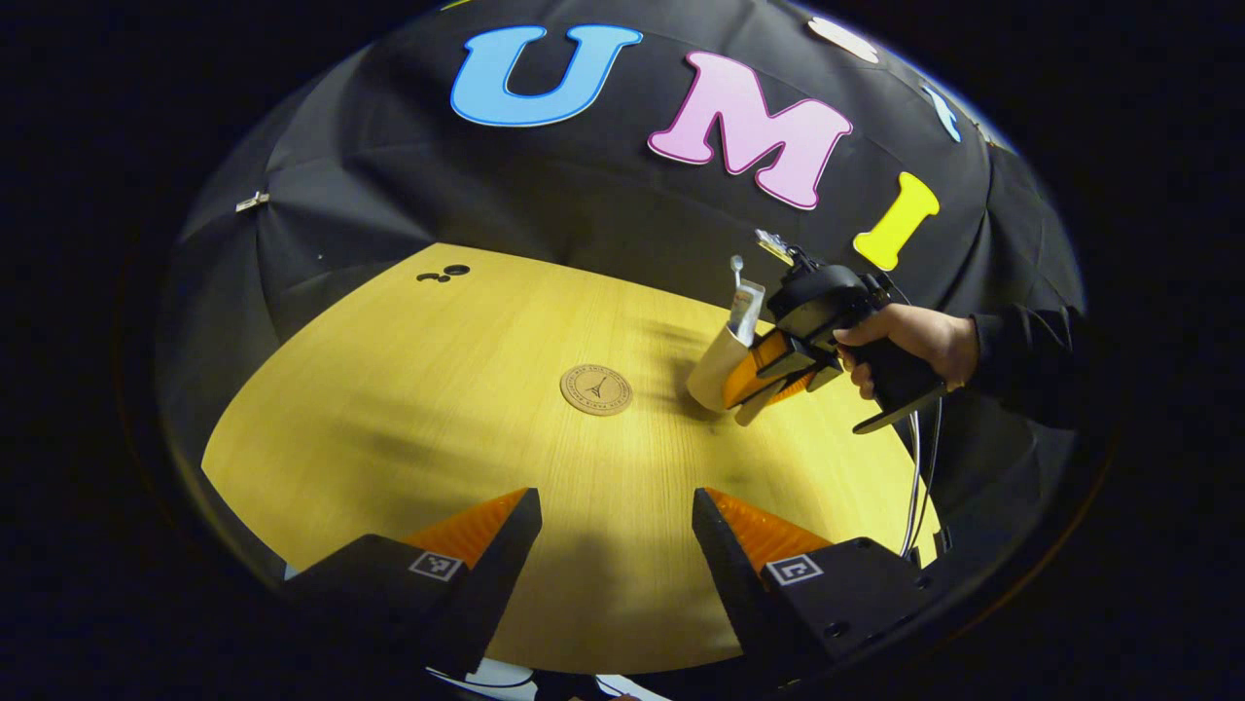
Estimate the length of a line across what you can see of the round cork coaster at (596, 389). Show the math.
True size ≈ 8.9 cm
Opposite edges: (560, 390), (631, 390)
Size in the image = 631 − 560 = 71 px
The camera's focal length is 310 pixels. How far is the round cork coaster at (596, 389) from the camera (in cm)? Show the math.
Depth = focal length × true size / size in the image = 310 × 8.9 / 71 = 38.9 cm
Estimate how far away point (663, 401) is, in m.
0.394
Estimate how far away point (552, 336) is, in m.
0.445
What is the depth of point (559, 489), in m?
0.258
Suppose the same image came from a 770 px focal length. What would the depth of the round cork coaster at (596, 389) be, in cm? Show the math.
Depth = focal length × true size / size in the image = 770 × 8.9 / 71 = 96.5 cm
